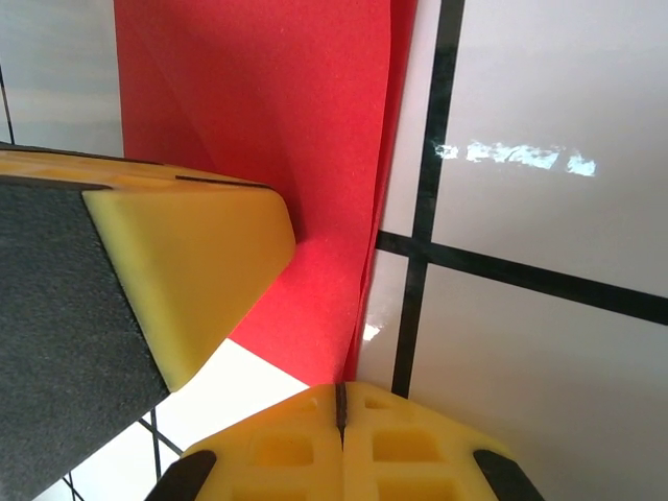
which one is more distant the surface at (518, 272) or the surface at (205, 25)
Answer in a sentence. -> The more distant is the surface at (205, 25).
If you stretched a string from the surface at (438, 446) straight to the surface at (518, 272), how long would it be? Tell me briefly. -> Looks like 3.1 centimeters.
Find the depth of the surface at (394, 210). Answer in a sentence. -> Its depth is about 7.9 centimeters.
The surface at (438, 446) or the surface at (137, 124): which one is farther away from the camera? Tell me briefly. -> Looks like the surface at (137, 124).
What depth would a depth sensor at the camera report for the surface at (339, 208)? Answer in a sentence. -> I'd say 8.5 centimeters.
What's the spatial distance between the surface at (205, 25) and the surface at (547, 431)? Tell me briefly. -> Somewhere around 11.1 centimeters.
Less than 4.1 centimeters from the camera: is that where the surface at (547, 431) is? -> No.
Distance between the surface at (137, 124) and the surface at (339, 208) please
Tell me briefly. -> approx 7.7 centimeters
